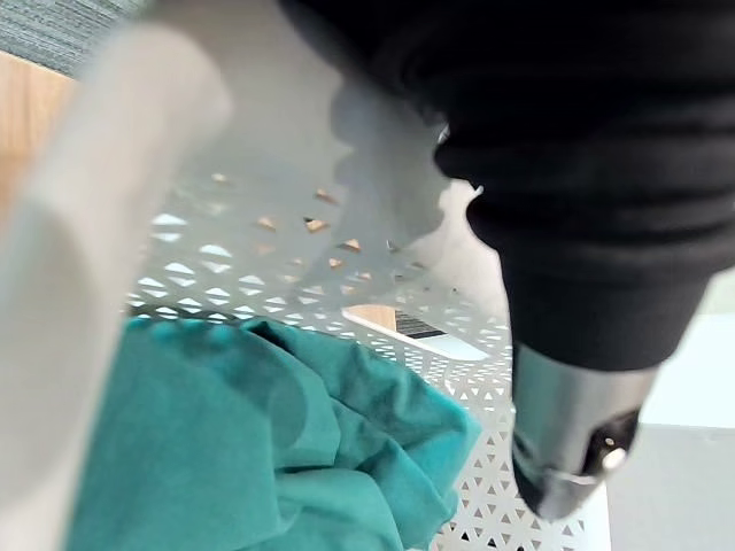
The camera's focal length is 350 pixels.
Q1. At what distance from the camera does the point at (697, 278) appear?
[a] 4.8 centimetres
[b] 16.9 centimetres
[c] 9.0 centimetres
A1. [a]

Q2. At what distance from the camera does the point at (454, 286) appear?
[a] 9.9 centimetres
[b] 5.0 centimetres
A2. [a]

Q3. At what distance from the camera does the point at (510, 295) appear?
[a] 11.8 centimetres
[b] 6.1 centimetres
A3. [b]

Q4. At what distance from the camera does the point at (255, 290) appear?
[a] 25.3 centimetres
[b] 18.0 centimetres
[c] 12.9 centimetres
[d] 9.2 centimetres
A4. [d]

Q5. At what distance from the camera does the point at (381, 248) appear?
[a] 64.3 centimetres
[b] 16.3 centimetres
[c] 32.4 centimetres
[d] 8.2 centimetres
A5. [d]

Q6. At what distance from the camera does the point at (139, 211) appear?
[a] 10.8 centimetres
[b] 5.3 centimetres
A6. [b]

